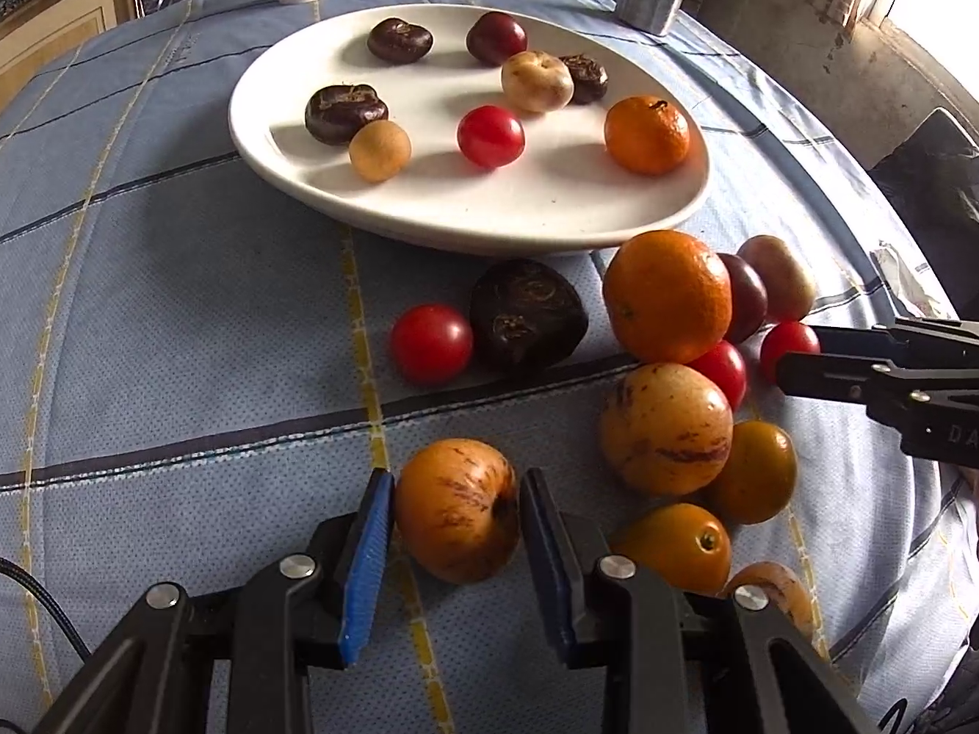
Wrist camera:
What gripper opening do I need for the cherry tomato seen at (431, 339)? Around 27 mm across.
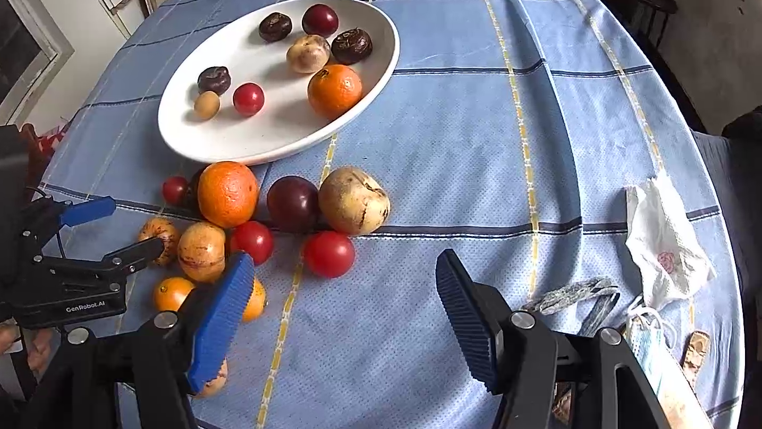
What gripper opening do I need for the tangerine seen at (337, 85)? Around 44 mm across.
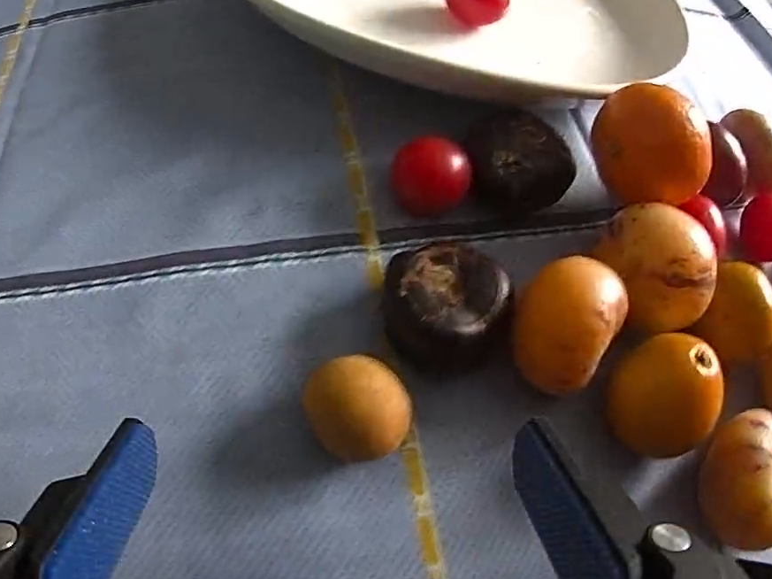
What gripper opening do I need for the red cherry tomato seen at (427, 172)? Around 27 mm across.
